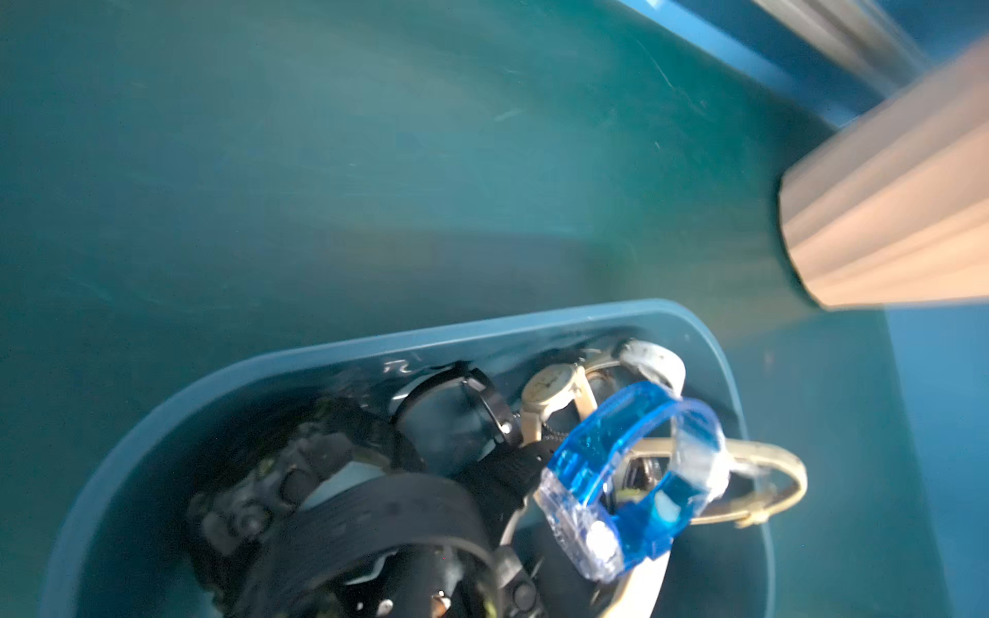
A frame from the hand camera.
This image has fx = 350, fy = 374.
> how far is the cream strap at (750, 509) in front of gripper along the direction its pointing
45mm.
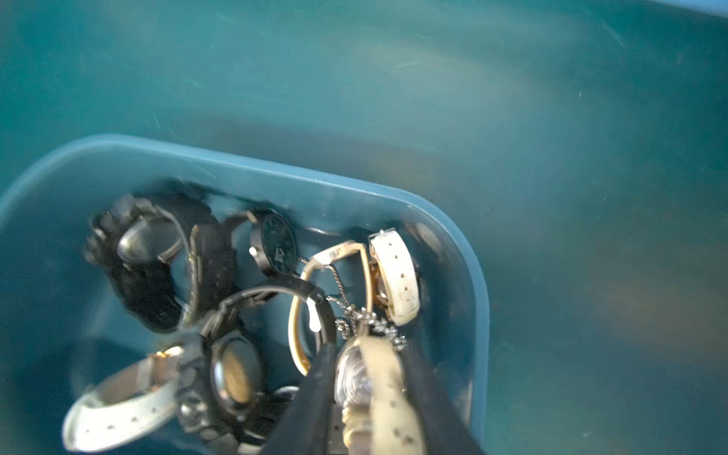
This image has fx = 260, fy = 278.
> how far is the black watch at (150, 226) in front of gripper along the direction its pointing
70mm.
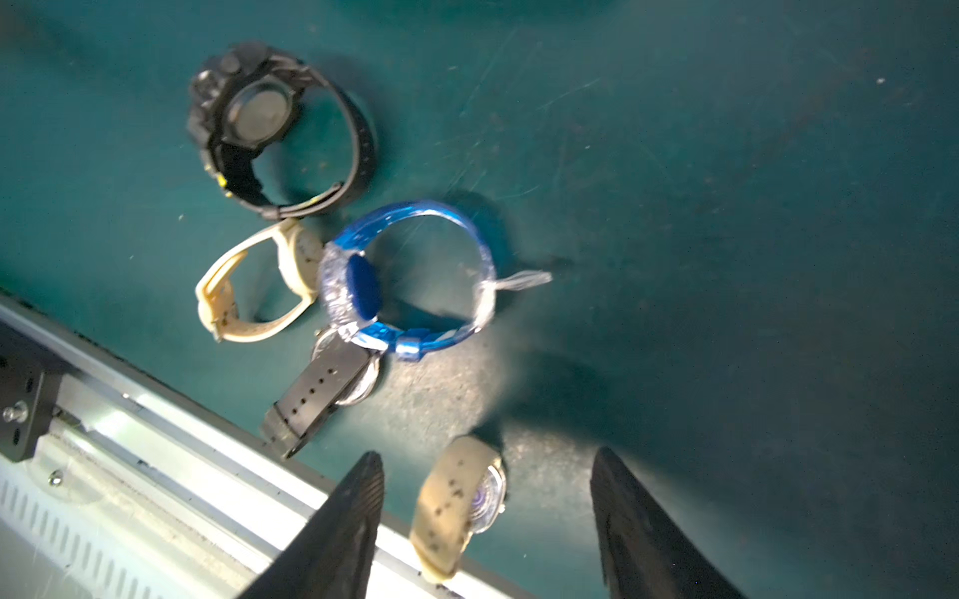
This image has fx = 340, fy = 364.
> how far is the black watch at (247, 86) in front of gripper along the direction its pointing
114mm.
